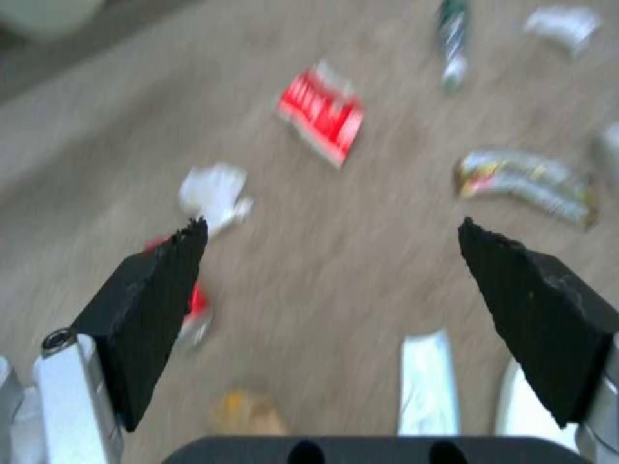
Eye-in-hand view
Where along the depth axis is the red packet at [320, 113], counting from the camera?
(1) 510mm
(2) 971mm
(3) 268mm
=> (1)
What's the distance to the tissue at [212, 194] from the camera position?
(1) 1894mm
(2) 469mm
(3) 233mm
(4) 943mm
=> (2)
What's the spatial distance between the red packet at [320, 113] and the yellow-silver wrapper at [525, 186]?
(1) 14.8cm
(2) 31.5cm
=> (2)
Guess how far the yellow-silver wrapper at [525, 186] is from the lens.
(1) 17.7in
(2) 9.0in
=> (1)
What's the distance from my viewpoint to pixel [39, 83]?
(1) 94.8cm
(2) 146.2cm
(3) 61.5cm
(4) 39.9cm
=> (3)
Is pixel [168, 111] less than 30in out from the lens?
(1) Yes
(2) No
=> (1)
